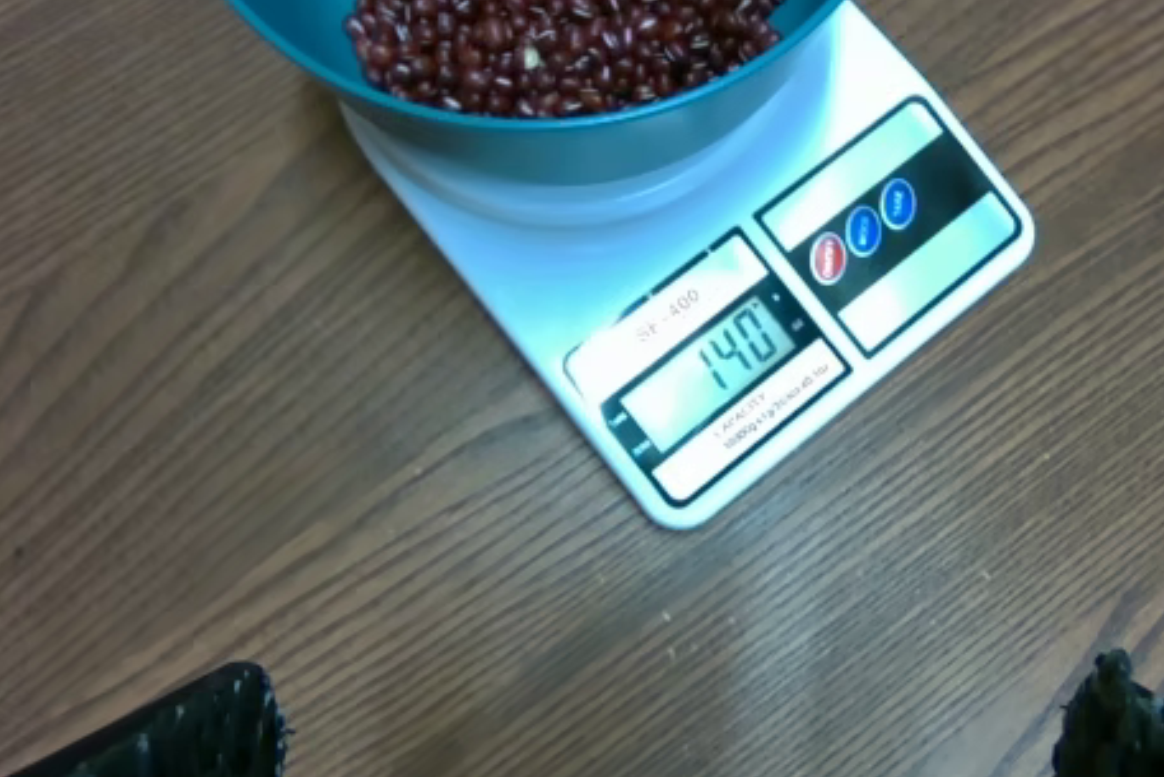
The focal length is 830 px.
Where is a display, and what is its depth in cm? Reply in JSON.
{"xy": [714, 368], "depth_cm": 24.4}
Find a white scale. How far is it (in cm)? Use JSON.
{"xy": [714, 291], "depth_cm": 24.6}
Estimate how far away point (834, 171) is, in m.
0.25
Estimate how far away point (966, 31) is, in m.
0.29
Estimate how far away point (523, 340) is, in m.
0.24
